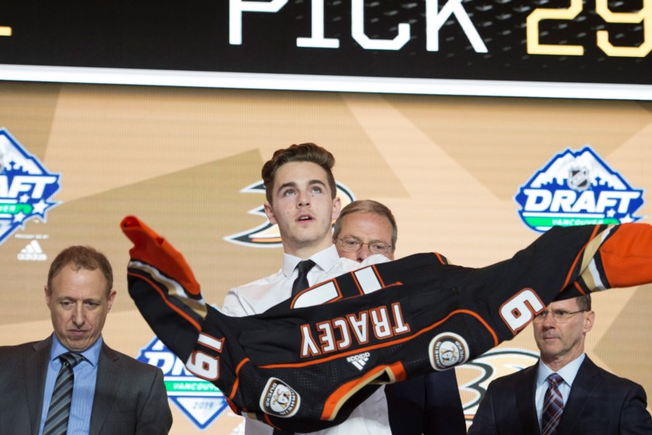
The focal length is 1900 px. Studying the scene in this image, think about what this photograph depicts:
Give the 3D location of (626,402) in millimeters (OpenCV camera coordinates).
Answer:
(791, 489, 5006)

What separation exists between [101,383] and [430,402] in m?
0.82

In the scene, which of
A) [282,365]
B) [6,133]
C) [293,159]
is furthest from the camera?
[6,133]

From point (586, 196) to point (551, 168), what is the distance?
0.15m

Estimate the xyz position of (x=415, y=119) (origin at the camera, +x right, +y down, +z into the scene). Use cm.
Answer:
(28, -31, 596)

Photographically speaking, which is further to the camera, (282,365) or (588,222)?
(588,222)

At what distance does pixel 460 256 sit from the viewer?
5905 millimetres

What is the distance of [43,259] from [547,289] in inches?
85.6

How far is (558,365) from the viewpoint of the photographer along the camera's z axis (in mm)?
5241

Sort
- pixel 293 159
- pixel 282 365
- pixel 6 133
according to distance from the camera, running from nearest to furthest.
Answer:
1. pixel 282 365
2. pixel 293 159
3. pixel 6 133

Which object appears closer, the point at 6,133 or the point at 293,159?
the point at 293,159

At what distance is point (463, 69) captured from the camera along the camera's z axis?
19.7 ft

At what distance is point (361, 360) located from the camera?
3.90 meters

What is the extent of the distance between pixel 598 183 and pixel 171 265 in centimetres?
280

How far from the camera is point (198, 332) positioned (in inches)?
147

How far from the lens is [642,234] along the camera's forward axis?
3622 millimetres

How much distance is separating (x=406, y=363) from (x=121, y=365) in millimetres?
1141

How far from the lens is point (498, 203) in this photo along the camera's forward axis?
5.97 meters

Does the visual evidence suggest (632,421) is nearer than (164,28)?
Yes

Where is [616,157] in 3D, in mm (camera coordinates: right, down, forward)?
(926, -190, 6049)

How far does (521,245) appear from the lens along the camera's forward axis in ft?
19.5

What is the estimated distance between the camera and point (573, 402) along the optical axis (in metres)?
5.03

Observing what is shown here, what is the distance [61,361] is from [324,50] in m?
1.58
